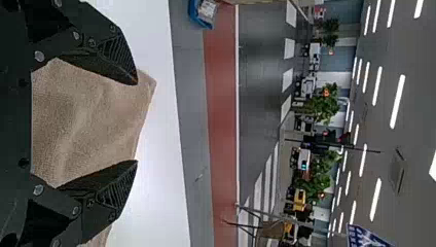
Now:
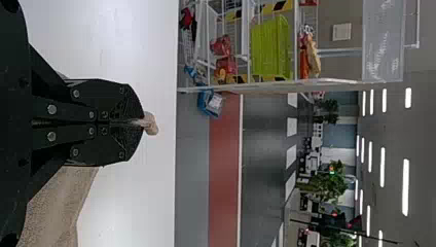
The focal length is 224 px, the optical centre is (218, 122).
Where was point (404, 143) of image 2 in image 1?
[404, 59]
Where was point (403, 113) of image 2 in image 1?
[409, 25]
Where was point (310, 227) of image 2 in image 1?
[302, 146]
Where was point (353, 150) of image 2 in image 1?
[349, 73]
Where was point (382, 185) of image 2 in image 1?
[373, 104]
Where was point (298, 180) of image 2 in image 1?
[293, 104]
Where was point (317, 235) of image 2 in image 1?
[308, 152]
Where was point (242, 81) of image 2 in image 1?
out of view
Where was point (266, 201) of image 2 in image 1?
[263, 122]
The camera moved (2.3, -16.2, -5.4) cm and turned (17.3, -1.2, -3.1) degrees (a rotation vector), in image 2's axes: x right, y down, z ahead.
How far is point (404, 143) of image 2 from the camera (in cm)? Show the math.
Match in image 1: (404, 59)
Lens distortion: small
Without the rotation = (404, 59) rotated by (-17.3, 1.2, 3.1) degrees = (407, 138)
Parallax in y = 138 - 143 = -5 px, too small to triangulate
Estimated depth ≈ 516.5 cm
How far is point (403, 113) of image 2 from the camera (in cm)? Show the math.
Match in image 1: (409, 25)
Lens distortion: small
Without the rotation = (409, 25) rotated by (-17.3, 1.2, 3.1) degrees = (406, 107)
Parallax in y = 107 - 113 = -6 px, too small to triangulate
Estimated depth ≈ 527.5 cm
